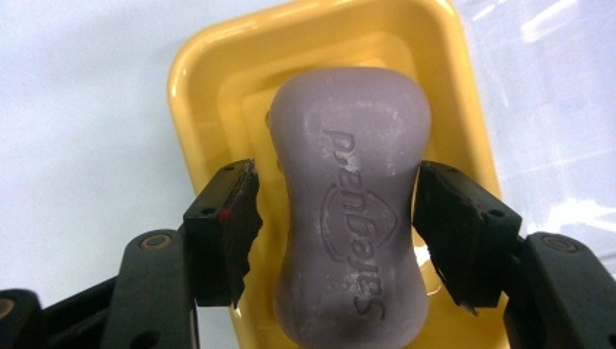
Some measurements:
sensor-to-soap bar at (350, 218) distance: 0.081 meters
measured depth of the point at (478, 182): 0.096 meters
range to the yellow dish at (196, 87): 0.098 meters
